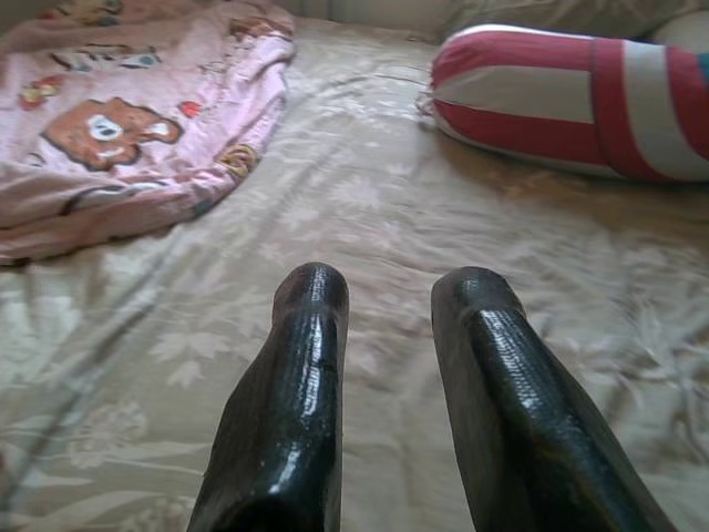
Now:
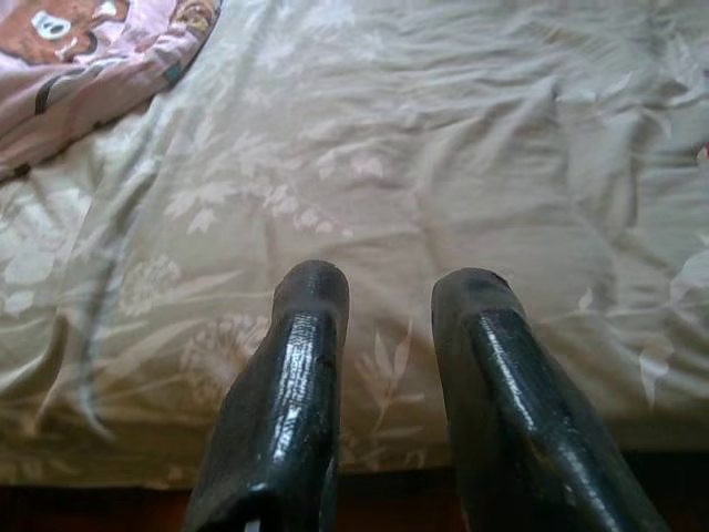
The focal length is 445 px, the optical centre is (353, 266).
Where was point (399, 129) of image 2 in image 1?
[399, 328]
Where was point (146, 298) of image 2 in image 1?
[100, 449]
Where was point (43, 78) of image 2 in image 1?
[81, 186]
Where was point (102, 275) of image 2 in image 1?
[61, 408]
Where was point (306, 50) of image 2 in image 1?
[328, 221]
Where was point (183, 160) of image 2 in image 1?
[185, 299]
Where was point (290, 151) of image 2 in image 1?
hidden
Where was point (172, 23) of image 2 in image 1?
[215, 163]
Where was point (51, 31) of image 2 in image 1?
[102, 133]
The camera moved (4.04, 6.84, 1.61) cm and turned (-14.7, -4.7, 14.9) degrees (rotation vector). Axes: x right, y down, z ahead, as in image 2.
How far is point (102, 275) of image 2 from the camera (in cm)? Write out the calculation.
Match in image 1: (61, 408)
Lens distortion: small
Corrected for the turn = (61, 408) rotated by (14.7, 4.7, -14.9) degrees = (153, 345)
Disparity in y = 345 − 275 = 70 px
Pixels from centre = 345 − 266 = 79 px
Depth = (focal length × move down − pixels from centre × move ahead) ÷ disparity = (445 × 6.84 − 79 × 1.61) ÷ 70 = (3043.8 − 127.19) ÷ 70 = 2916.61 ÷ 70 = 41.7 cm
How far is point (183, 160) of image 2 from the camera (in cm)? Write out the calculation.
Match in image 1: (185, 299)
Lens distortion: small
Corrected for the turn = (185, 299) rotated by (14.7, 4.7, -14.9) degrees = (224, 223)
Disparity in y = 223 − 160 = 63 px
Pixels from centre = 223 − 266 = -43 px
Depth = (focal length × move down − pixels from centre × move ahead) ÷ disparity = (445 × 6.84 − (-43) × 1.61) ÷ 63 = (3043.8 − (-69.23)) ÷ 63 = 3113.03 ÷ 63 = 49.4 cm
